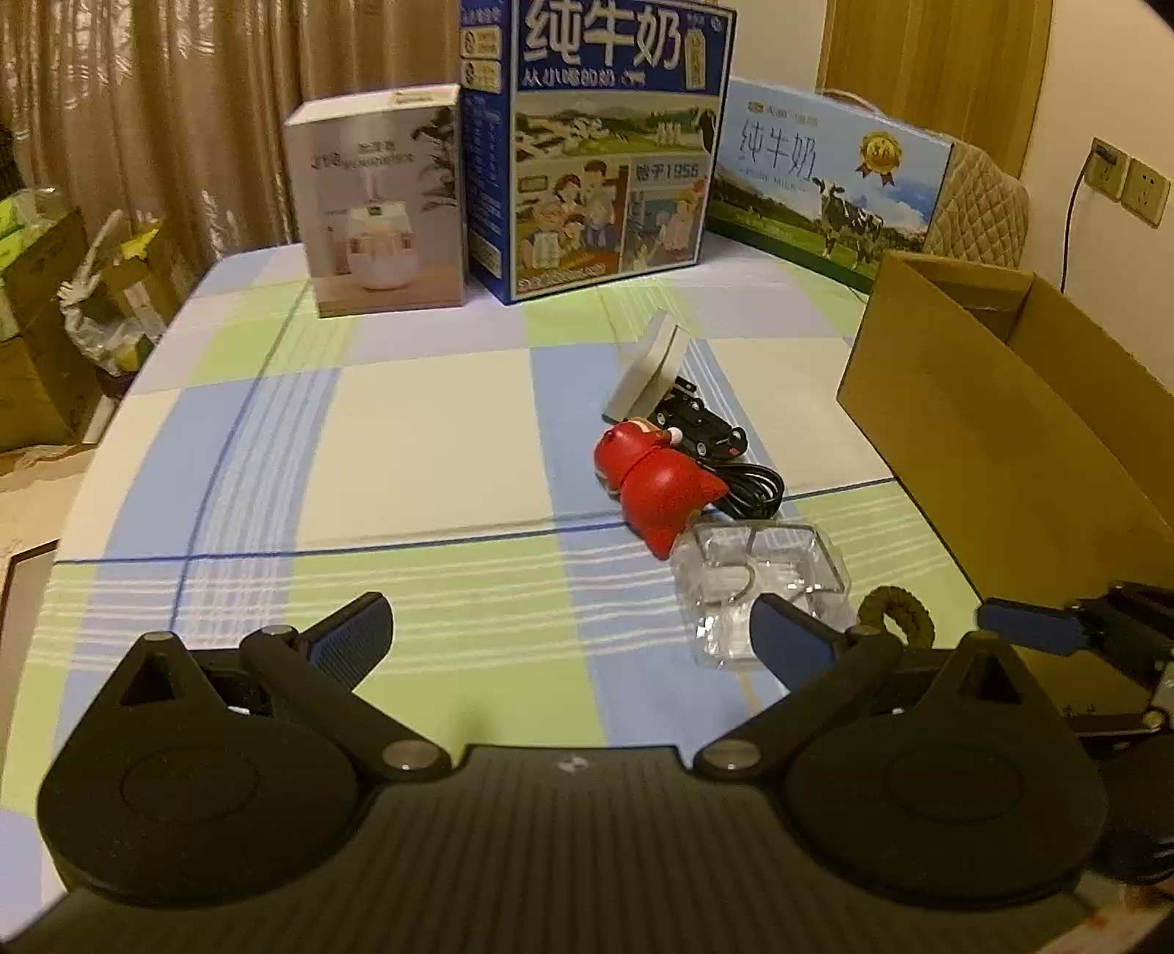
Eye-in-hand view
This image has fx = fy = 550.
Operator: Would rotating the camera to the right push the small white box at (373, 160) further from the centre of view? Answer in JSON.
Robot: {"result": "yes"}
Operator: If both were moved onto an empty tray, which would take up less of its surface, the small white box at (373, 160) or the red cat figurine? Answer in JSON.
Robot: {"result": "the red cat figurine"}
